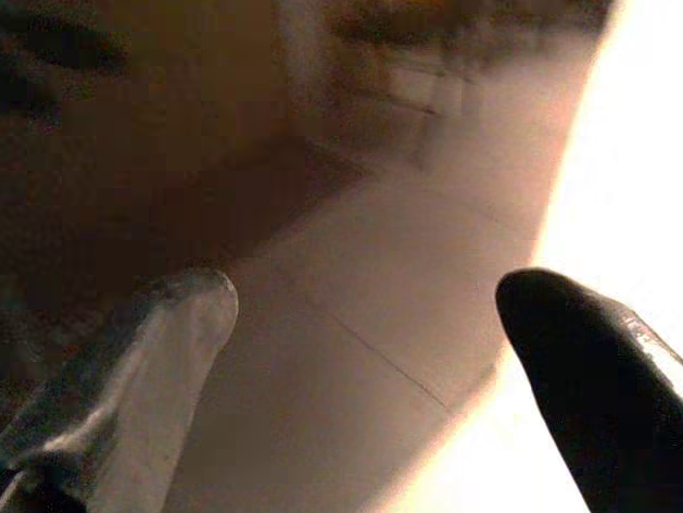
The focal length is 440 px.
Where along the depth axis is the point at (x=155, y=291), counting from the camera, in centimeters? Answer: The camera is 7.8 centimeters from the point at (x=155, y=291).
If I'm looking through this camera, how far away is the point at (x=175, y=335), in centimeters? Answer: Approximately 7.4 centimeters.
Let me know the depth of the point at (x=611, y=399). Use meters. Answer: That's 0.069 meters.
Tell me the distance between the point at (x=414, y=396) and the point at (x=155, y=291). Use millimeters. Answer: They're about 748 millimeters apart.
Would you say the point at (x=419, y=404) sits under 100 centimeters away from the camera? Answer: yes
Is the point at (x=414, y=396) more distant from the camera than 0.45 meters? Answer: yes
